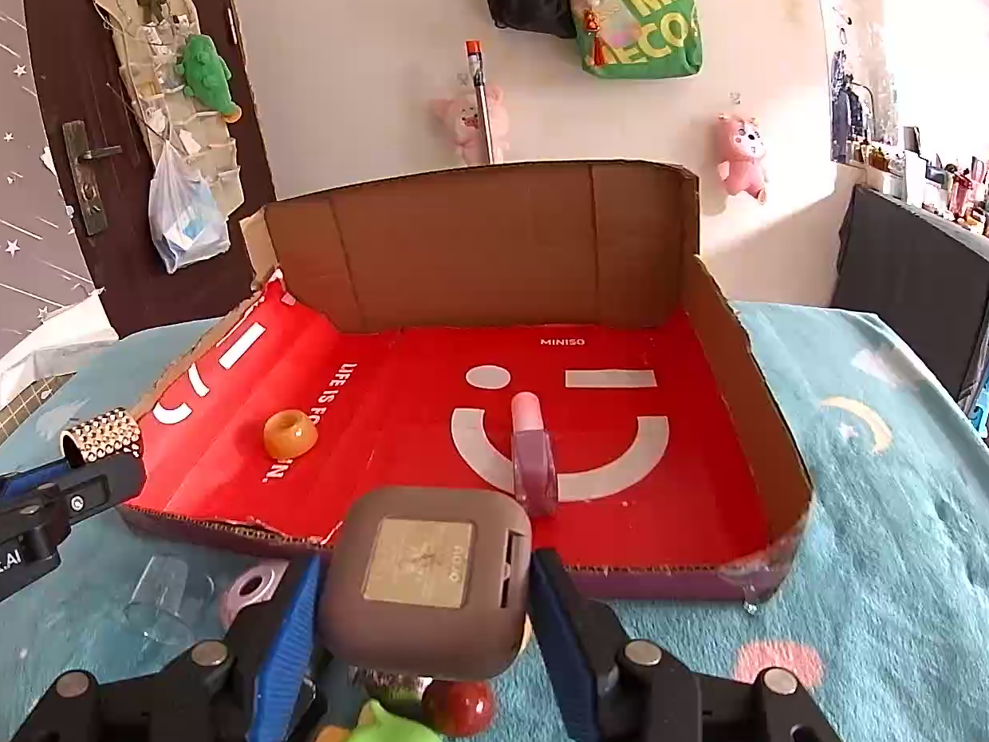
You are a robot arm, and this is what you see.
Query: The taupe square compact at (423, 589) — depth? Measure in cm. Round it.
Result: Approx. 11 cm
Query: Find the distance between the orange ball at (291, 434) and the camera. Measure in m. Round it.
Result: Approx. 0.31 m
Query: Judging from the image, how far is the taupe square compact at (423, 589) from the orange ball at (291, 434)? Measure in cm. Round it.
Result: Approx. 22 cm
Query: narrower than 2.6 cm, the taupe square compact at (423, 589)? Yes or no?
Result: No
